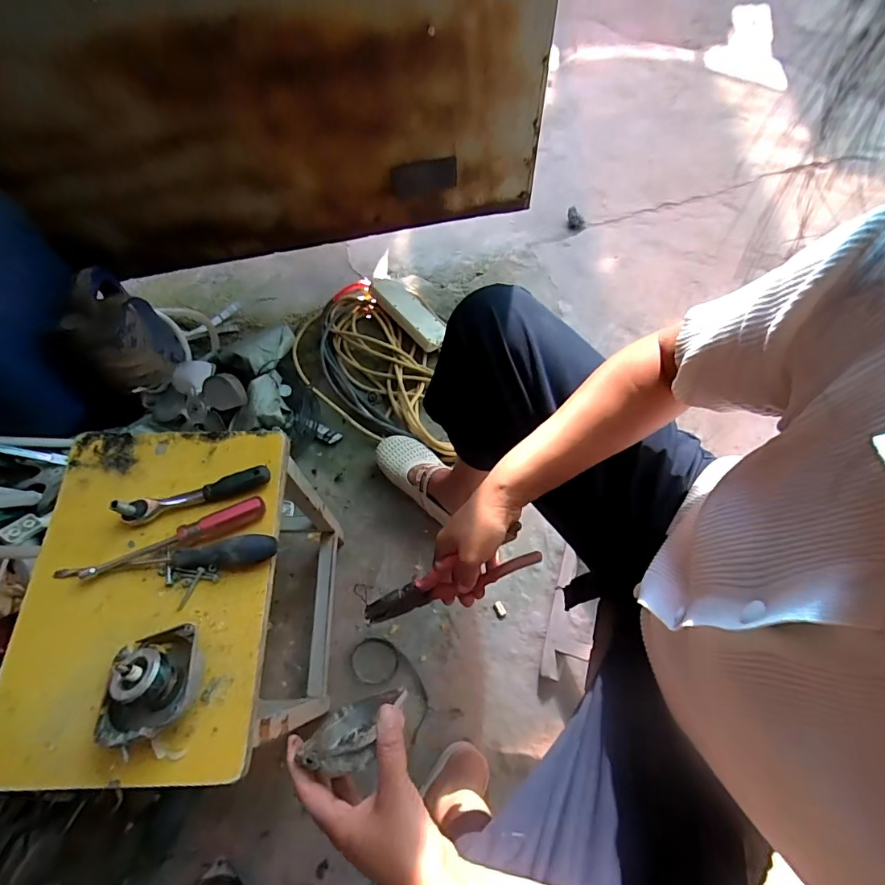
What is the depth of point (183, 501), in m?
0.47
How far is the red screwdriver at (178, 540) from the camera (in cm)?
47.2
